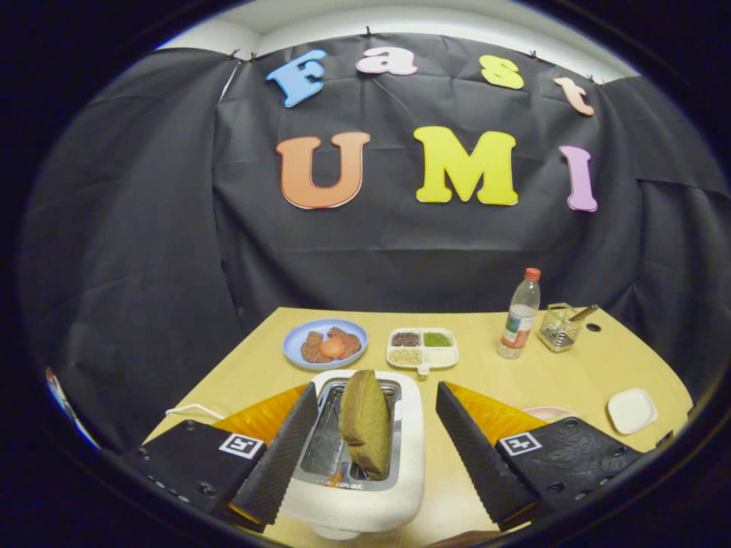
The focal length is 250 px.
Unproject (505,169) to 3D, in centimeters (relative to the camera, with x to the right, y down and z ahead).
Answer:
(47.5, -42.2, 67.1)

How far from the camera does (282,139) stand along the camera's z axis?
720mm

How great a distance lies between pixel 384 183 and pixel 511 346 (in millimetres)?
656

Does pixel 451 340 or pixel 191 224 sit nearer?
pixel 451 340

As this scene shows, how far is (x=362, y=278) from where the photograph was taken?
0.831 meters

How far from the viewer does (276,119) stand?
694 mm

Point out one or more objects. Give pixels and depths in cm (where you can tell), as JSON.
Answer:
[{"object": "wooden table", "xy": [575, 374], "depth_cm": 34.5}, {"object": "plastic bottle", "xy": [520, 313], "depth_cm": 42.7}, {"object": "small white dish", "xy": [630, 411]}, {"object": "wire basket", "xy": [561, 327]}, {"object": "white toaster", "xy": [361, 495]}, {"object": "blue plate", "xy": [295, 347], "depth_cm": 53.6}]

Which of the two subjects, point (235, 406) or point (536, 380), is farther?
point (536, 380)

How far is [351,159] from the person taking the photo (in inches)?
28.83

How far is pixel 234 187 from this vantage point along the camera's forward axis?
72.1 centimetres

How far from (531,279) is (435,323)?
32.1 centimetres

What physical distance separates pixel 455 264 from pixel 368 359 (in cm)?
47.7

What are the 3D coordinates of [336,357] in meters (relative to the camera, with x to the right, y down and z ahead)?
(-0.065, 0.202, 0.492)

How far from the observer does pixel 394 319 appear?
692 mm

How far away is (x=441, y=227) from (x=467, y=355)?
0.473m

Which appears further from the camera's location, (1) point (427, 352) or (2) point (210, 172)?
(2) point (210, 172)

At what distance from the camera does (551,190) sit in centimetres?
64.9

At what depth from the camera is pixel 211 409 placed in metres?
0.309
